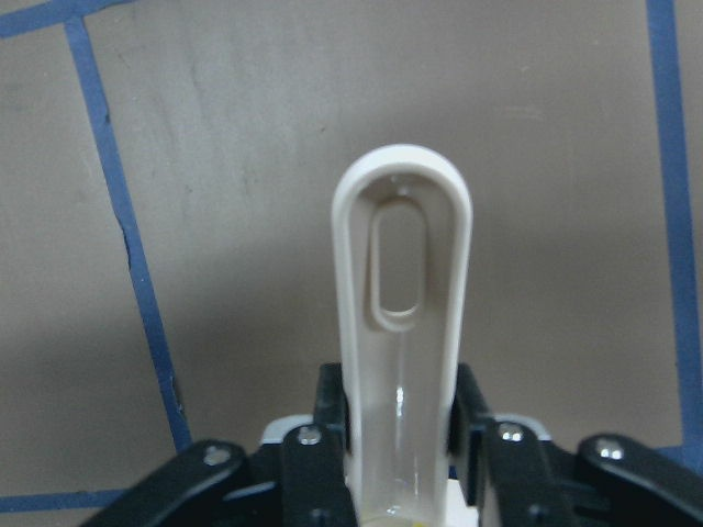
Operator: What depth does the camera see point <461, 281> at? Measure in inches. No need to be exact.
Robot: ~5in.
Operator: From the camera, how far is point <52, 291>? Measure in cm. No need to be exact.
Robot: ~25cm.
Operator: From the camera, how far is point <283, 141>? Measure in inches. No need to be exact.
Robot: ~9in.
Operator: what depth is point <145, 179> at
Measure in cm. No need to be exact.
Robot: ~24cm.
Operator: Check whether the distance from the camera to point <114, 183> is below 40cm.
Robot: Yes.
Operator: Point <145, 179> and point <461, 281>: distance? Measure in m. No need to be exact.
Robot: ~0.17m.
